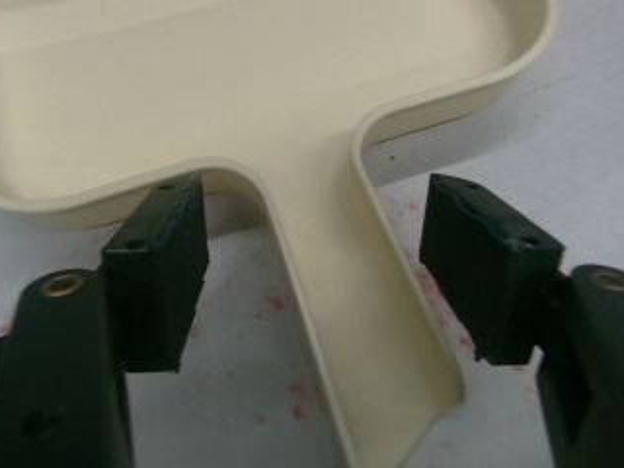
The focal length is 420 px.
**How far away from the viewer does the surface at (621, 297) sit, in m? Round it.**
0.06 metres.

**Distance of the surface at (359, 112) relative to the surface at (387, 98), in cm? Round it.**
1 centimetre.

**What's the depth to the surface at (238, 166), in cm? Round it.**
10 centimetres.

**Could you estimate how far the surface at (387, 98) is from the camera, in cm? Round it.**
13 centimetres.

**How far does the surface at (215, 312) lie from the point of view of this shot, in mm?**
108 millimetres.

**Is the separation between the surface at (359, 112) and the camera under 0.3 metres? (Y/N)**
Y.

